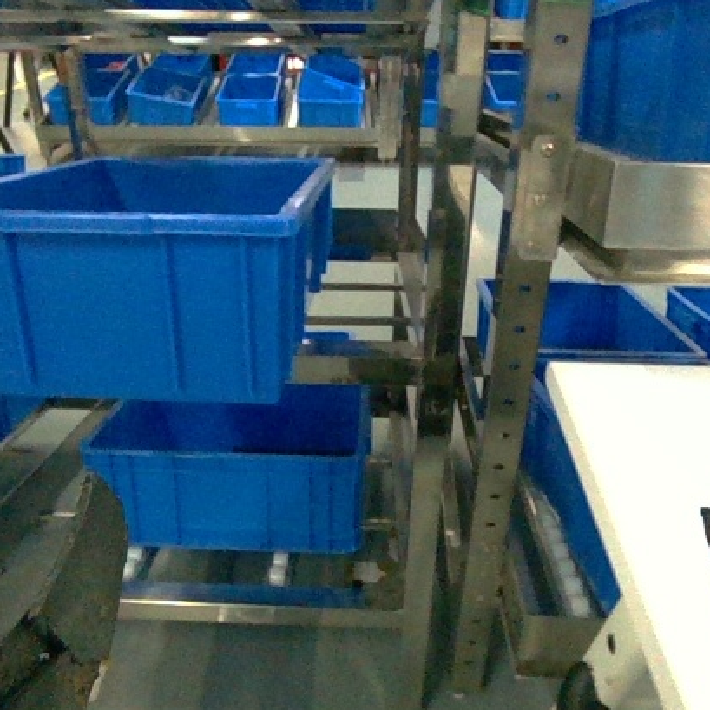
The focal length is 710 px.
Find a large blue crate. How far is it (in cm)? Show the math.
Pixel: (264, 478)
Edges: (92, 468), (363, 468)
Size in pixels = 363 - 92 = 271 px
True size ≈ 38.6 cm
Distance from the camera = focal length * true size / size in pixels = 710 * 38.6 / 271 = 101.1 cm
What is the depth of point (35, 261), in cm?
58.7
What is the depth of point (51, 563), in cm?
8.3
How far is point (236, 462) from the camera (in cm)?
100.4
